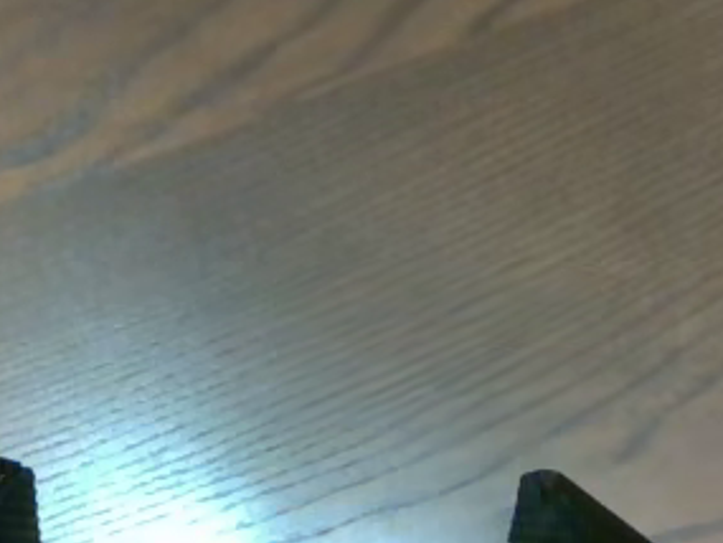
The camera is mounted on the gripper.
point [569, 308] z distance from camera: 13.1 inches
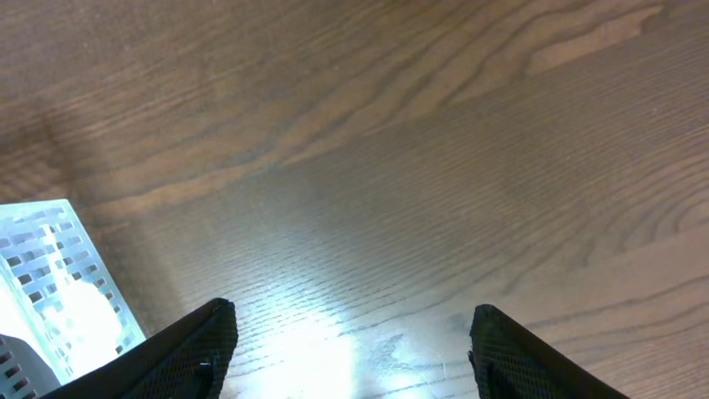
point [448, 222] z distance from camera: 12.5 inches
